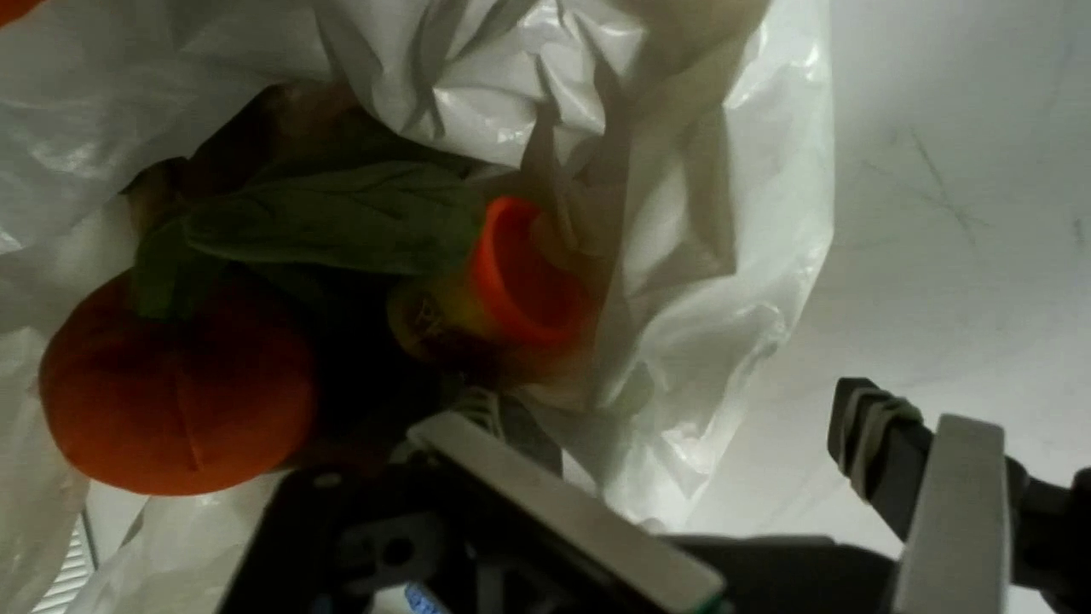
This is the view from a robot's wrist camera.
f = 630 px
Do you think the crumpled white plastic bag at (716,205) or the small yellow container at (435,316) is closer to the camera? The crumpled white plastic bag
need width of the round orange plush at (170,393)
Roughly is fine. Roughly 5 centimeters
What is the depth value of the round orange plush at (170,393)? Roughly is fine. Roughly 18 centimeters
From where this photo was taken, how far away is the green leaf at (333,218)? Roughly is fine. Roughly 18 centimeters
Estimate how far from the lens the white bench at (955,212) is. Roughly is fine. Roughly 17 centimeters
